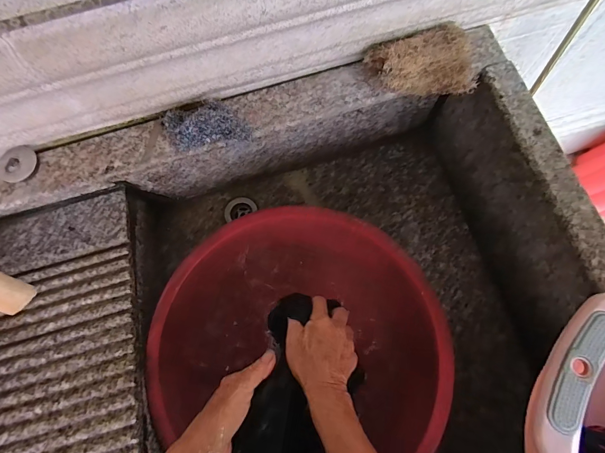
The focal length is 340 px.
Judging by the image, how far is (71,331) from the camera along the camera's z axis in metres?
0.44

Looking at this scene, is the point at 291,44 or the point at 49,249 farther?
the point at 49,249

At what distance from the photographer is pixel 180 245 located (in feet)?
1.97

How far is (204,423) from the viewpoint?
1.055 ft

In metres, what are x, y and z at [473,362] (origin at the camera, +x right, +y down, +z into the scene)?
(0.261, 0.209, 0.517)

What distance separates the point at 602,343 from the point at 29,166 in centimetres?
57.8

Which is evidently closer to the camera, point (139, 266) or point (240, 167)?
point (139, 266)

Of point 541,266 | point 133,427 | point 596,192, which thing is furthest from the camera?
point 596,192

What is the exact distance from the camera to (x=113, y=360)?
0.42 m

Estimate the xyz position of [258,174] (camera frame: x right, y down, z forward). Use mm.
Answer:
(-80, -94, 609)

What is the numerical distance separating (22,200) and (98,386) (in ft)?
0.80

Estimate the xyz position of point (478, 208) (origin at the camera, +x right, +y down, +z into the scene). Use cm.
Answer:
(28.1, -2.8, 53.7)

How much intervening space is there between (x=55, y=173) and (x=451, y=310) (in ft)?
1.94

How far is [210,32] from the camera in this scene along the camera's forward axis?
12.76 inches

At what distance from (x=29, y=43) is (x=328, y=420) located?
17.15 inches

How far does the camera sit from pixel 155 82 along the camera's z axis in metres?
0.38

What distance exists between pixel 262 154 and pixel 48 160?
0.29 m

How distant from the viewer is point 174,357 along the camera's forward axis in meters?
0.47

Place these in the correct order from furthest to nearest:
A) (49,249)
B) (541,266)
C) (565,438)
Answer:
(49,249) > (541,266) > (565,438)

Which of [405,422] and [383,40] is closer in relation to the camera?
[383,40]

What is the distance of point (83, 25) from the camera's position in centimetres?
29.4

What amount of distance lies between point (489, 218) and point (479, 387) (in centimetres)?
25.6

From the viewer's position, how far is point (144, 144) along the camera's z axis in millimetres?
417
